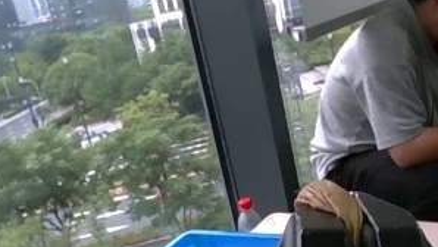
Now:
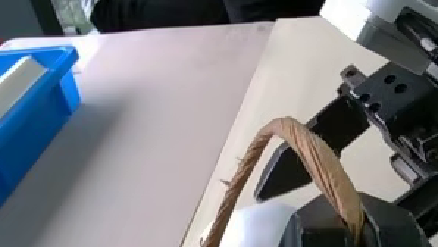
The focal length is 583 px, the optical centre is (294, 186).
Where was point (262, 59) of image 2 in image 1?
out of view
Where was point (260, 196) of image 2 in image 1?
out of view
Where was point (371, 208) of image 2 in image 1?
on the gripper
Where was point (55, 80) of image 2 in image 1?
out of view
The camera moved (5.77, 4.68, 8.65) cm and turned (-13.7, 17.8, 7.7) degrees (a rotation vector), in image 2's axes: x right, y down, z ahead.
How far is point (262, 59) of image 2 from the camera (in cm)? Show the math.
In image 1: out of view, so can't triangulate
Depth by eye ≈ 64.8 cm
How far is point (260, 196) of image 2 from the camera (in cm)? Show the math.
In image 1: out of view, so can't triangulate
Depth by eye ≈ 32.1 cm
